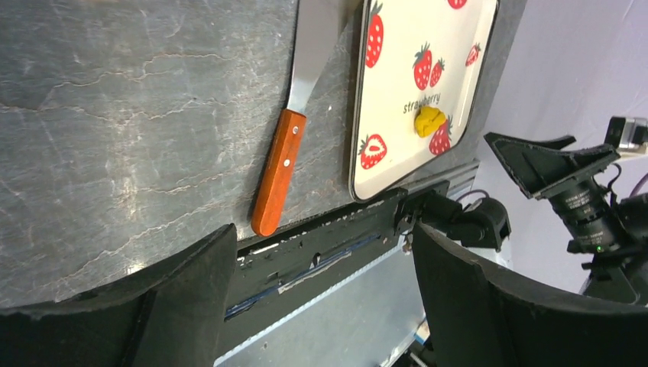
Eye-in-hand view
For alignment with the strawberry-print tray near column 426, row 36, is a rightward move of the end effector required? yes
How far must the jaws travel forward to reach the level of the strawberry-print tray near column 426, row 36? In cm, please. 32.7 cm
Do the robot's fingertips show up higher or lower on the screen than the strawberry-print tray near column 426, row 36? lower
